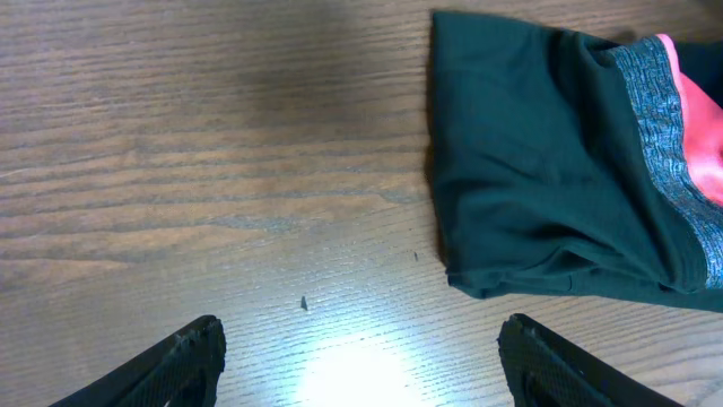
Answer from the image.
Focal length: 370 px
The black garment near (x=560, y=225) lies ahead of the gripper tips, along the gripper axis, by 5.8 inches.
The black garment near (x=560, y=225) lies to the gripper's right.
